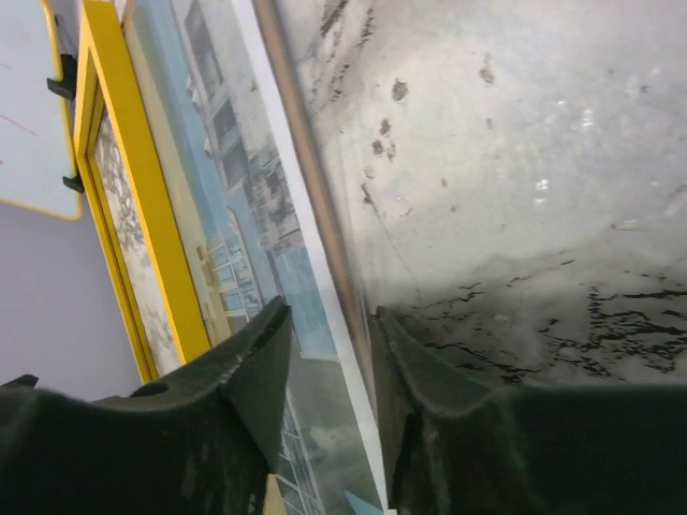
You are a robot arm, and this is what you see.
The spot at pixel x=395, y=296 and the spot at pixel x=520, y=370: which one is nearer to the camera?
the spot at pixel x=520, y=370
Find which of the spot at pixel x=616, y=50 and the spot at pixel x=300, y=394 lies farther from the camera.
the spot at pixel x=300, y=394
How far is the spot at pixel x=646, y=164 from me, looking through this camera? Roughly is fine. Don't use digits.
eight centimetres
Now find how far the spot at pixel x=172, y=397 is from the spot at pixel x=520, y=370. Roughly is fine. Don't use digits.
nine centimetres
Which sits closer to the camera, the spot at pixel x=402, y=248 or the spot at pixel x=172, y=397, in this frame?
the spot at pixel x=172, y=397
